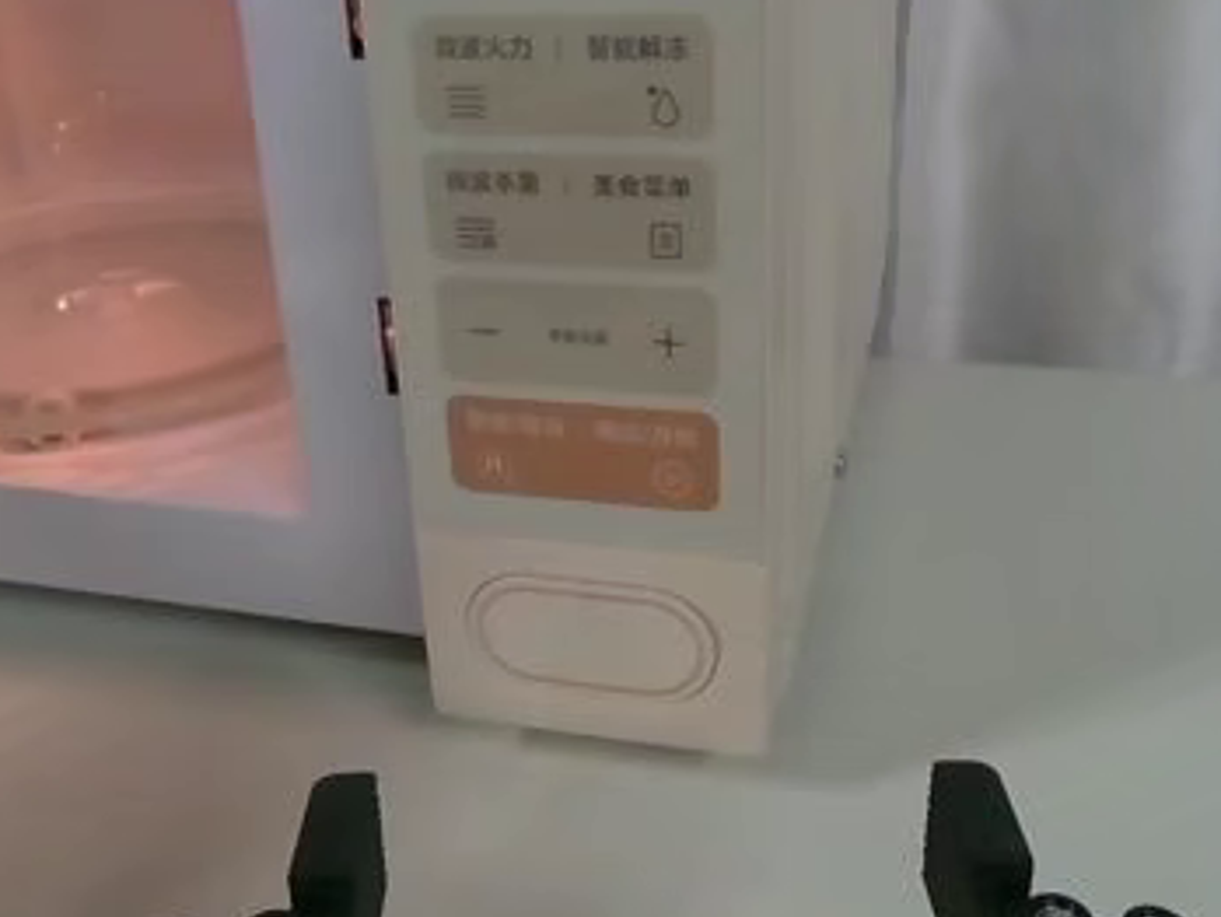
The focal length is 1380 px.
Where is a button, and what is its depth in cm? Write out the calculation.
Location: (565, 631)
Edges: (465, 619), (719, 653)
Span in the image = sqrt((719 - 465)**2 + (653 - 619)**2) = 256 px
True span ~ 5.8 cm
Distance from the camera = focal length * true span / span in the image = 1380 * 5.8 / 256 = 31.3 cm
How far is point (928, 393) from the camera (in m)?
0.512
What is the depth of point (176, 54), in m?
0.626
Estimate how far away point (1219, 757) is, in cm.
32.5
